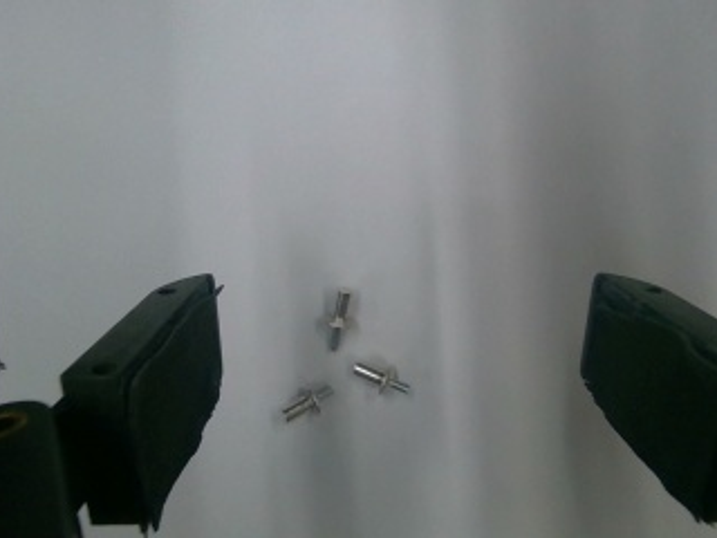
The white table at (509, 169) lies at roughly 148 millimetres from the camera.
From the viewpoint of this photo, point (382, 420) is 147 millimetres away.
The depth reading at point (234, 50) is 144 millimetres.
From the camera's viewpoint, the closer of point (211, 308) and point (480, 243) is point (211, 308).
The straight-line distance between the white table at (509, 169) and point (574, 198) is 22 millimetres.
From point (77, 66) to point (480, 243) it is 131 millimetres.
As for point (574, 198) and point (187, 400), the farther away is point (574, 198).
